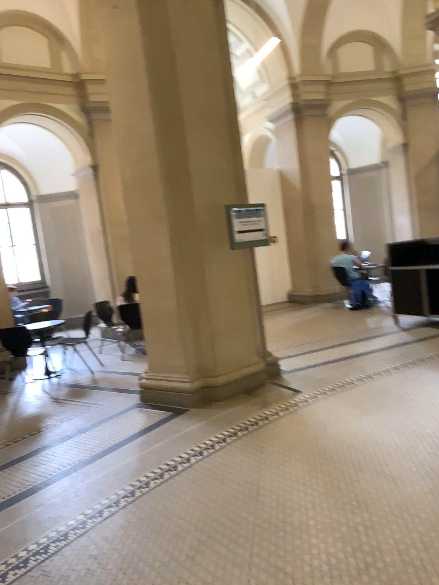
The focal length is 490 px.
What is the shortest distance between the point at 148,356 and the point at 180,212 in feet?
4.74

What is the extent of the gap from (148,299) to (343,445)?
2304mm

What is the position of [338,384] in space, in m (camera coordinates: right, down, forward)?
(1.12, 0.89, 4.66)

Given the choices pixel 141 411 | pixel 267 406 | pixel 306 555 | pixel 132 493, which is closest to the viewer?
pixel 306 555

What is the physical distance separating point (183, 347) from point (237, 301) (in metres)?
0.72

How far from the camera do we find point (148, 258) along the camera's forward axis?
4.68 metres

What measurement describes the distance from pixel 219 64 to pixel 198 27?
37 centimetres

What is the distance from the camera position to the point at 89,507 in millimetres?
2926

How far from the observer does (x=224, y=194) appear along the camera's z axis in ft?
15.6

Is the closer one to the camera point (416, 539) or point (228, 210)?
point (416, 539)

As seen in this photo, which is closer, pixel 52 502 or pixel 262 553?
pixel 262 553

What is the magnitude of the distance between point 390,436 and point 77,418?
280cm

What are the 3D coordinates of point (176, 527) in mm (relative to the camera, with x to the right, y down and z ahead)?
(-235, 1256, 2588)

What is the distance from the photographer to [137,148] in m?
4.59

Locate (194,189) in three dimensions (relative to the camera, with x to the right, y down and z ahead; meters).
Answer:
(-0.25, -0.95, 4.60)

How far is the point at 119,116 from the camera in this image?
185 inches

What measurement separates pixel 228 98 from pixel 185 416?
121 inches

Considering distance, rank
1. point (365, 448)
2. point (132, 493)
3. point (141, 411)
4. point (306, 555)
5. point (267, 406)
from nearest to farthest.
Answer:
point (306, 555)
point (132, 493)
point (365, 448)
point (267, 406)
point (141, 411)

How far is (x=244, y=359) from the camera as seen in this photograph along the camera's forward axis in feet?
16.2

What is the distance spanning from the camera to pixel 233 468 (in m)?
3.19

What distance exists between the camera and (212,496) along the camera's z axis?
9.41 feet

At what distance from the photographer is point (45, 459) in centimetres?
374
